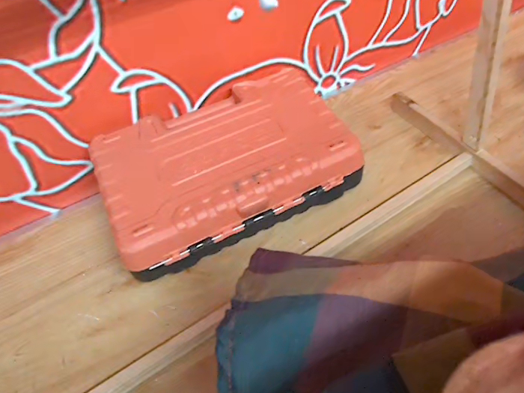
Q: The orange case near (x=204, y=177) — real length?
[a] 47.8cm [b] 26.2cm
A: b
